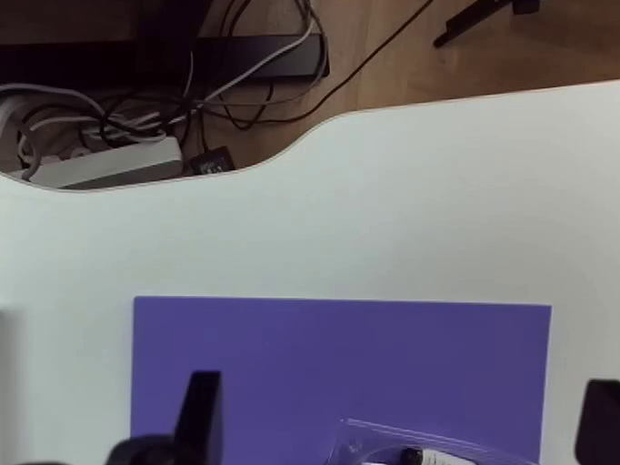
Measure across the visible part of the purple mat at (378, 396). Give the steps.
Actual size: about 32.2 cm
Opposite edges: (131, 392), (541, 400)
Size in pixels = sqrt((541 - 131)^2 + (400 - 392)^2) = 410 px
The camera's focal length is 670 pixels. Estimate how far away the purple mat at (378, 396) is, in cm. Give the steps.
Depth = focal length * actual size / size in pixels = 670 * 32.2 / 410 = 52.6 cm
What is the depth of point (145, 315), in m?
0.456
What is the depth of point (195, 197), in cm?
45.6
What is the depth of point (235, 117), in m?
1.307
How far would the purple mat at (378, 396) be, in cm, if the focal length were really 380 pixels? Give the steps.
Depth = focal length * actual size / size in pixels = 380 * 32.2 / 410 = 29.8 cm
